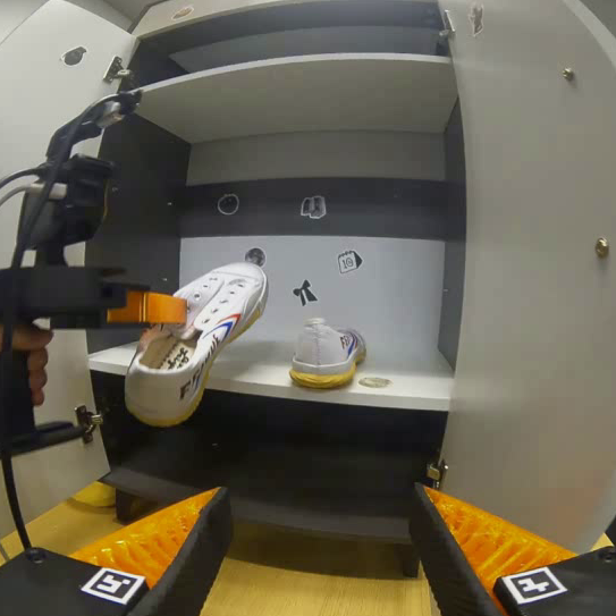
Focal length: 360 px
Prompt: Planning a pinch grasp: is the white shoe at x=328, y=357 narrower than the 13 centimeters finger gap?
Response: Yes.

